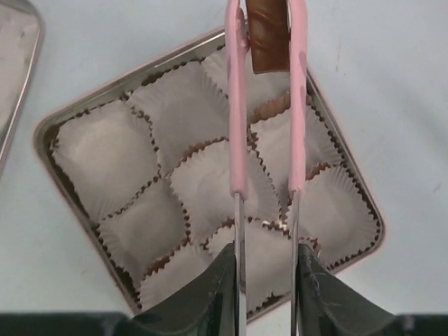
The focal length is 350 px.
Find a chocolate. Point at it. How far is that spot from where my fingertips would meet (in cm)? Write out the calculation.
Where the fingertips would meet: at (267, 252), depth ≈ 14.9 cm
Chocolate: at (267, 14), depth ≈ 14.4 cm
Forward = object depth − fingertip depth = 14.4 − 14.9 = -0.5 cm
Right of the fingertips ≈ 0.0 cm
Down from the fingertips ≈ -9.8 cm
Total distance = √(forward² + right² + down²) = √((-0.5)² + 0.0² + (-9.8)²) = 9.8 cm
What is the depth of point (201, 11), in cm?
27.9
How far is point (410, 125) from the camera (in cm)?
30.4
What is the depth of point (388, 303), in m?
0.308
